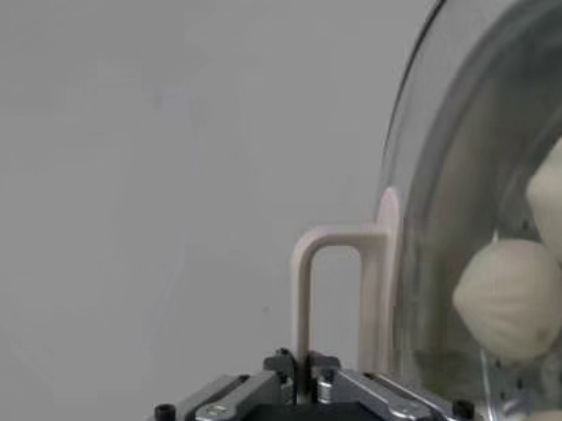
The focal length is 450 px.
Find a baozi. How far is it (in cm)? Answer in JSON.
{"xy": [510, 290], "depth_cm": 26.4}
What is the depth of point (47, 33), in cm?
47.6
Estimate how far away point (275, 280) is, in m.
0.52
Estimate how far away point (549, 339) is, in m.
0.27
